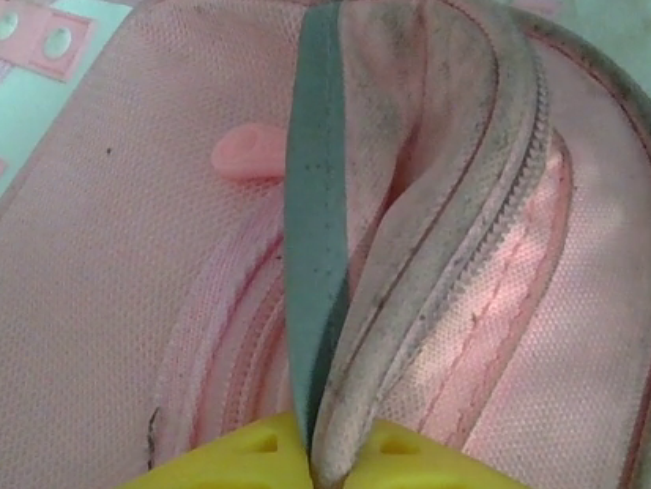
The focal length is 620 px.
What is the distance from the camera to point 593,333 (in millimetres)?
101

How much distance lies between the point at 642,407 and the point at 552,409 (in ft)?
0.044

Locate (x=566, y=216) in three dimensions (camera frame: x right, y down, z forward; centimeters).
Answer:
(4.2, -0.5, 10.8)

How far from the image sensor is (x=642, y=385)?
9.7cm

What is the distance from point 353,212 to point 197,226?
6.3cm

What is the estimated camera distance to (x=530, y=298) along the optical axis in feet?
0.339

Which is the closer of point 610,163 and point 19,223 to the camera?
point 610,163

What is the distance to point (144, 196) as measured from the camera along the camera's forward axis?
0.156m

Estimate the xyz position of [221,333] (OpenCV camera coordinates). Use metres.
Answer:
(-0.022, 0.019, 0.134)

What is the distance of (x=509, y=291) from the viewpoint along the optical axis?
10.3cm

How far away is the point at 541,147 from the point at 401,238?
0.027m

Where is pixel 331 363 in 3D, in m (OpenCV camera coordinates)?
(0.001, 0.016, 0.083)

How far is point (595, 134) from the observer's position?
0.376 ft

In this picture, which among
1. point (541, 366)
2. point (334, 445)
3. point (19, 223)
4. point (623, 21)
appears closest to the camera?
point (334, 445)

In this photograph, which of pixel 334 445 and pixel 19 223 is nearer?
pixel 334 445

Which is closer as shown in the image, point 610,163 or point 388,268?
point 388,268

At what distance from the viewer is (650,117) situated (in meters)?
0.114

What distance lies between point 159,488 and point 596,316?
72 mm

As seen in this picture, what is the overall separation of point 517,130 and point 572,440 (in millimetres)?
48

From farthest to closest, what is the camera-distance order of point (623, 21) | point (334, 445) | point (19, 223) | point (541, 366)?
point (623, 21) > point (19, 223) > point (541, 366) > point (334, 445)

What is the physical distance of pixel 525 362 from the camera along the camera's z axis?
0.100 m

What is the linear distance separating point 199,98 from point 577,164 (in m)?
0.095

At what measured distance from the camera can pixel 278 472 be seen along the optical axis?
0.074 m
